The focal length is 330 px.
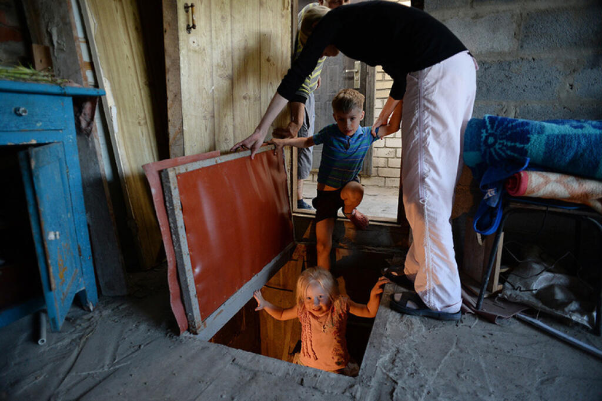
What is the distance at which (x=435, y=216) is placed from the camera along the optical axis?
160 cm

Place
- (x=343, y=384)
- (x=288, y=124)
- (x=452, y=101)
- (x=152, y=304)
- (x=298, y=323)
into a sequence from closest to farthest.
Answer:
(x=343, y=384) < (x=452, y=101) < (x=152, y=304) < (x=288, y=124) < (x=298, y=323)

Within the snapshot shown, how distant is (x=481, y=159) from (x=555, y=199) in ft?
1.25

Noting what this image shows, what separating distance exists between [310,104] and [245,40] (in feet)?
2.82

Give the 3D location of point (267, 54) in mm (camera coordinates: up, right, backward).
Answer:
(1157, -263, -2623)

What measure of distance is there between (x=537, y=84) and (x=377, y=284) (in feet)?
5.25

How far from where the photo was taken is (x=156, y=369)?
55.4 inches

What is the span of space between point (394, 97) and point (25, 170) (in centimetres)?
201

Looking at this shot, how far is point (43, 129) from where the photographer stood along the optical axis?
5.10 ft

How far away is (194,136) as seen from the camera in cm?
260

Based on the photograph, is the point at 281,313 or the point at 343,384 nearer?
the point at 343,384

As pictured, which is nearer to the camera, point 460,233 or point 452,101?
point 452,101

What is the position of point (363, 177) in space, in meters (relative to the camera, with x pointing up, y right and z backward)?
(0.40, 1.10, -5.84)

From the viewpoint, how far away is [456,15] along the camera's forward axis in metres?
2.14

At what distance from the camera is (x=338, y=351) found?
2.46 meters

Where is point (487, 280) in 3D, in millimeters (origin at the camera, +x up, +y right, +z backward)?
(-397, 931, -1653)

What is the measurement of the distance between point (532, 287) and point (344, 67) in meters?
4.38

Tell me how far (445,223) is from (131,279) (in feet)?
6.66

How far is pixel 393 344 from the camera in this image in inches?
60.2

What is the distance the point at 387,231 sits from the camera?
2768mm

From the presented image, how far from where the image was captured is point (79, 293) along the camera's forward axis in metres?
1.86

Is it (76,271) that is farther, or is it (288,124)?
(288,124)

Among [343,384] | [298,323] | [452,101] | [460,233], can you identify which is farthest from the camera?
[298,323]
